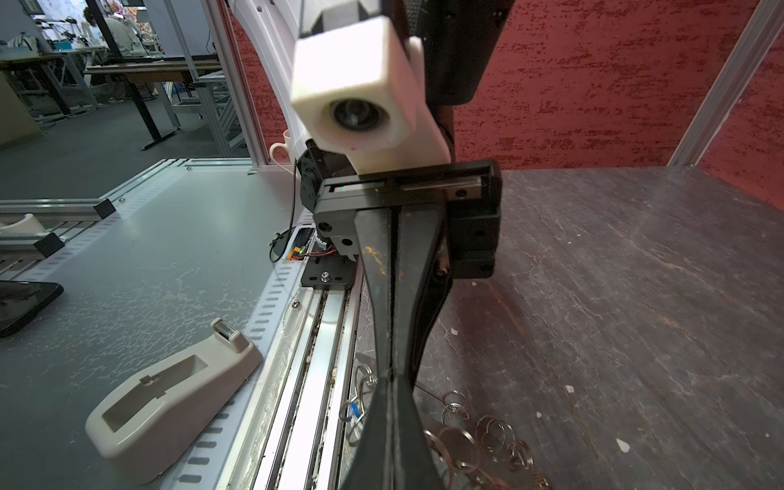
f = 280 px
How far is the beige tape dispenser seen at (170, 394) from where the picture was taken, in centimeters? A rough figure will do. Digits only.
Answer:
22
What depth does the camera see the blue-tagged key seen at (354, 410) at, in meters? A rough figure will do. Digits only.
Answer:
0.26
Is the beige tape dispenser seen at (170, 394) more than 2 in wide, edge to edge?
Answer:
yes
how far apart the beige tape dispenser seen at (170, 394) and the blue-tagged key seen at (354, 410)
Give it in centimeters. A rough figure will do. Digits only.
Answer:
15
